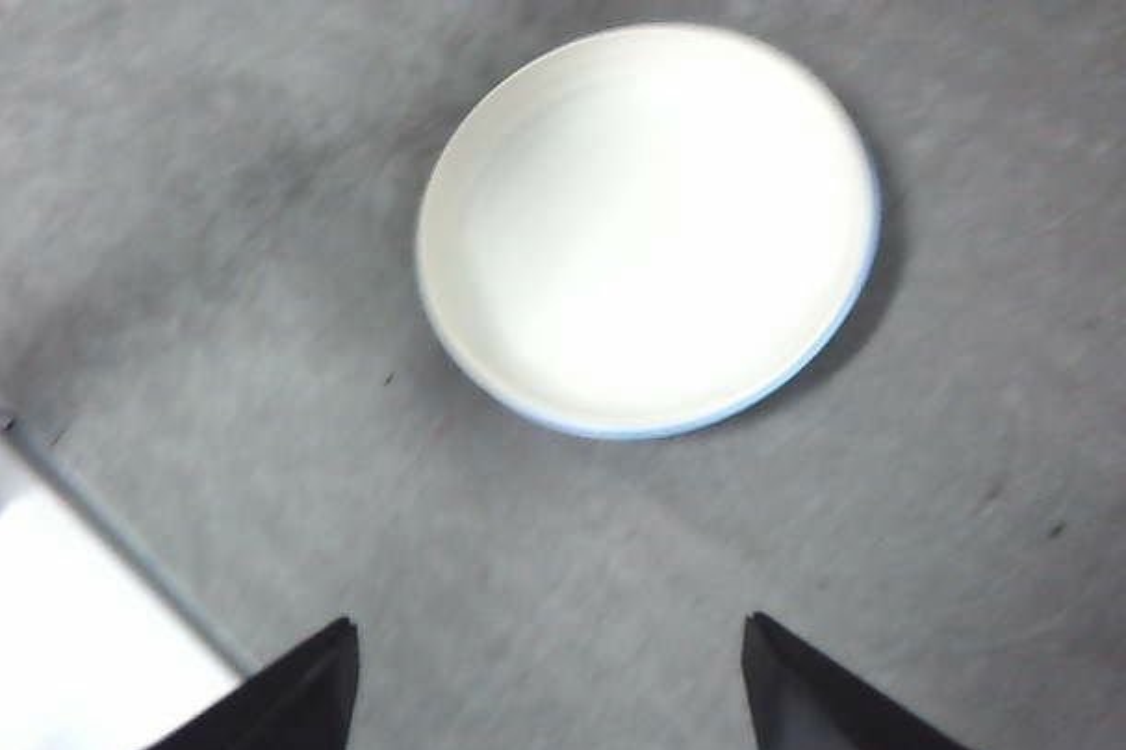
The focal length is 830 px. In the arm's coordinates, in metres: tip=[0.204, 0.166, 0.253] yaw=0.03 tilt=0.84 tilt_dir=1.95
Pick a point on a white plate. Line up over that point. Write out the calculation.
White plate: pixel (650, 218)
Spot straight below the gripper: (754, 742)
Gap right in the picture ~ -0.026 m
Gap up in the picture ~ 0.237 m
Picture right, in the arm's axes = (cos(yaw), sin(yaw)) = (cos(0.03), sin(0.03)) = (1.000, 0.030)
Picture up, in the arm's axes = (-sin(yaw), cos(yaw)) = (-0.030, 1.000)
Move = gap right * picture right + gap up * picture up = -0.026 * (1.000, 0.030) + 0.237 * (-0.030, 1.000) = (-0.033, 0.236) m
New position = tip + move = (0.204, 0.166) + (-0.033, 0.236) = (0.171, 0.402) m
Length of the move = sqrt((-0.033)**2 + 0.236**2) = 0.238 m
Lined up to begin with (within 0.02 m)? 0.238 >= 0.02, so no
